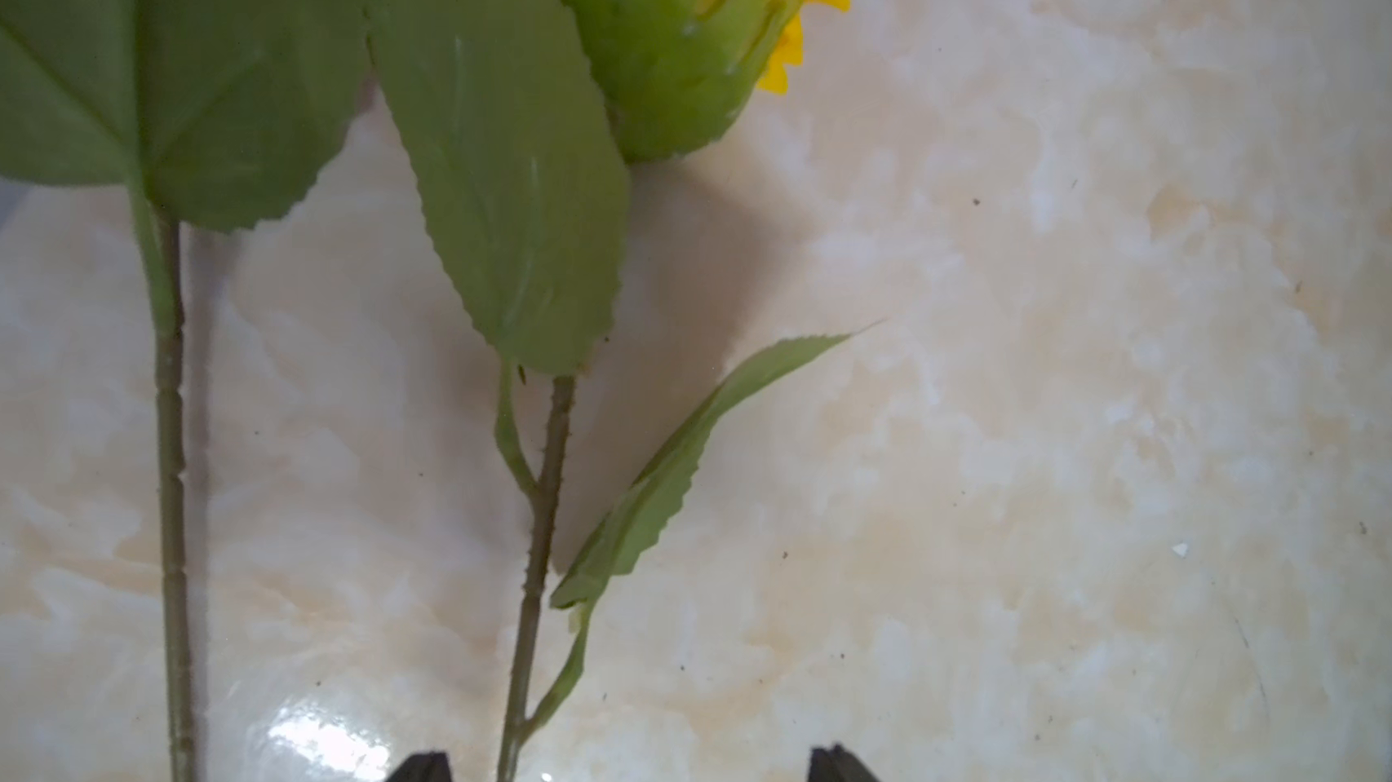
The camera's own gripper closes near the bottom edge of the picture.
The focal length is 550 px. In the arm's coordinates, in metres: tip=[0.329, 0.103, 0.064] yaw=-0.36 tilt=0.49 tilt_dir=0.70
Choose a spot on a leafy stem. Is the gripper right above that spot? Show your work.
Leafy stem: pixel (545, 501)
Going straight down, the gripper lands at: (576, 663)
Error right in the picture ≈ -0.008 m
Error up in the picture ≈ 0.041 m
Picture right, in the arm's axes = (cos(yaw), sin(yaw)) = (cos(-0.36), sin(-0.36)) = (0.936, -0.352)
Picture up, in the arm's axes = (-sin(yaw), cos(yaw)) = (0.352, 0.936)
Move = error right * picture right + error up * picture up = -0.008 * (0.936, -0.352) + 0.041 * (0.352, 0.936) = (0.007, 0.041) m
Target = tip + move = (0.329, 0.103) + (0.007, 0.041) = (0.336, 0.144) m
Distance to move = sqrt(0.007^2 + 0.041^2) = 0.042 m
Lined up (within 0.02 m)? 0.042 >= 0.02, so no
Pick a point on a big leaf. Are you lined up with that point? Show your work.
Big leaf: pixel (186, 94)
Going straight down, the gripper lands at: (576, 663)
Error right in the picture ≈ -0.073 m
Error up in the picture ≈ 0.112 m
Picture right, in the arm's axes = (cos(yaw), sin(yaw)) = (cos(-0.36), sin(-0.36)) = (0.936, -0.352)
Picture up, in the arm's axes = (-sin(yaw), cos(yaw)) = (0.352, 0.936)
Move = error right * picture right + error up * picture up = -0.073 * (0.936, -0.352) + 0.112 * (0.352, 0.936) = (-0.029, 0.131) m
Target = tip + move = (0.329, 0.103) + (-0.029, 0.131) = (0.300, 0.234) m
Distance to move = sqrt((-0.029)^2 + 0.131^2) = 0.134 m
Lined up (within 0.02 m)? 0.134 >= 0.02, so no
